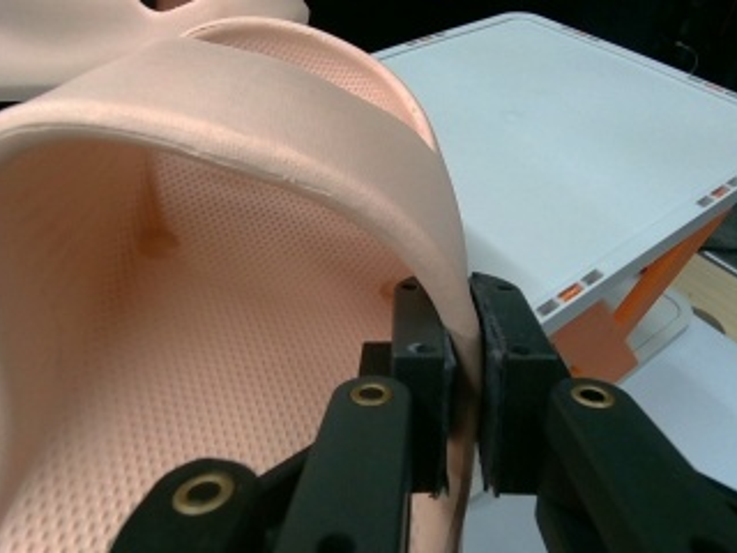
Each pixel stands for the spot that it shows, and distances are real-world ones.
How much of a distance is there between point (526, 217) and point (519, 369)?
0.564ft

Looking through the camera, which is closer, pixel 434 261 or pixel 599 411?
pixel 599 411

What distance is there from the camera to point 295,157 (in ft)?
0.252

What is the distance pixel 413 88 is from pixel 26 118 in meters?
0.278

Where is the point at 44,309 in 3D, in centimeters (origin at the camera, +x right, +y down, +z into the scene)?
(-7.3, 0.8, 11.7)

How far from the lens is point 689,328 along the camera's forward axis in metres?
0.384

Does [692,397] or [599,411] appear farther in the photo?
[692,397]

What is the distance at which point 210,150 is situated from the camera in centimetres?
7.5

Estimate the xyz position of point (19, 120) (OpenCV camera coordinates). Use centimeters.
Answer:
(-5.1, -2.3, 7.7)

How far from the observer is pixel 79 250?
126 mm

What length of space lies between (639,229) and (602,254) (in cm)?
2.7

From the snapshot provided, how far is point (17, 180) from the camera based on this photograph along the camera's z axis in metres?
0.092

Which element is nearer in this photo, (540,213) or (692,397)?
(540,213)

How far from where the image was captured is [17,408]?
0.356ft

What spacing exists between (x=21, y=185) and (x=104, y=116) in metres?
0.031

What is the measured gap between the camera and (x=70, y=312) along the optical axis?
13.0 cm

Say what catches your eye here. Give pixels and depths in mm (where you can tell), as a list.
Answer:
- platform (595, 127): 280 mm
- strap (242, 111)

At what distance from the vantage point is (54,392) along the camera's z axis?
122 millimetres
